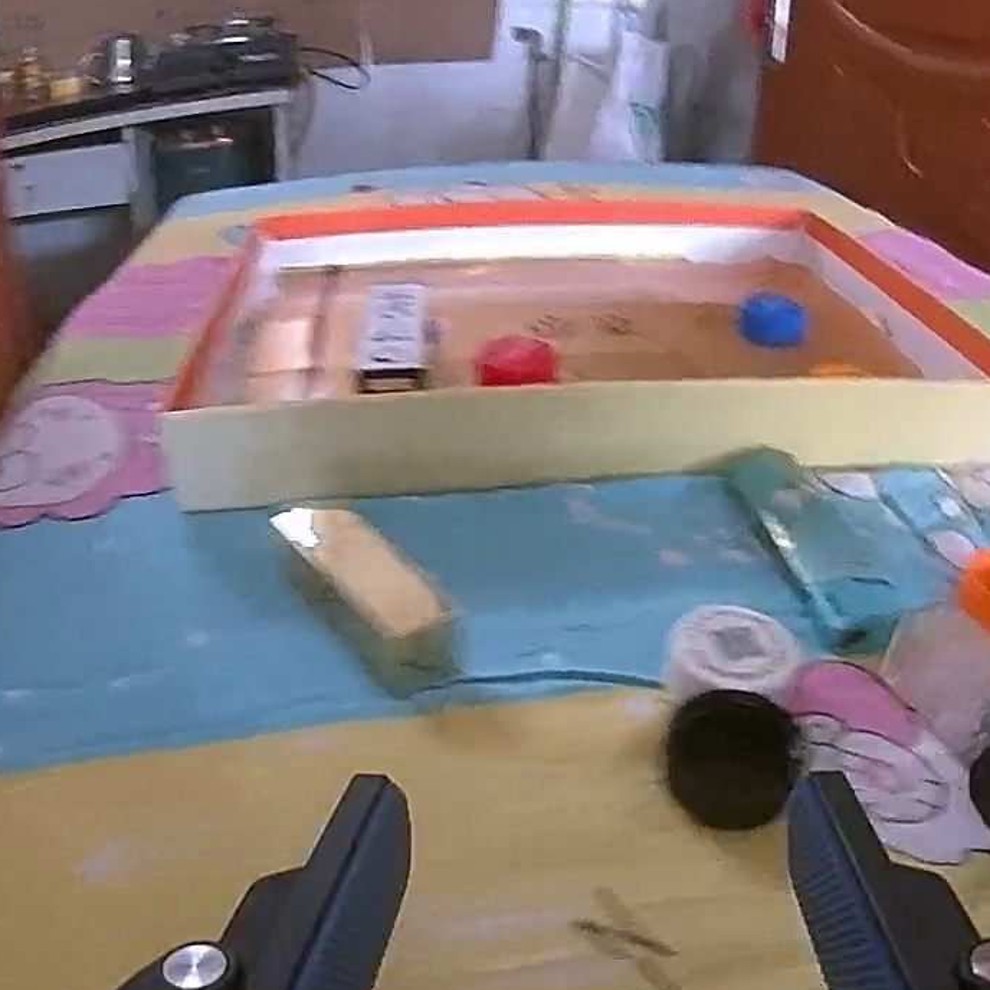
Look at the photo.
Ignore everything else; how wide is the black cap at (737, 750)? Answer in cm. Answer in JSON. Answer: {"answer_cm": 2.8}
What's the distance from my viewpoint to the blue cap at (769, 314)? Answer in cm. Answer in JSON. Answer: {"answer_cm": 36.0}
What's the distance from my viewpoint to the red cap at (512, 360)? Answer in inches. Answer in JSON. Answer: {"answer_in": 12.2}
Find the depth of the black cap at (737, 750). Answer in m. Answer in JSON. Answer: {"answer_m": 0.174}
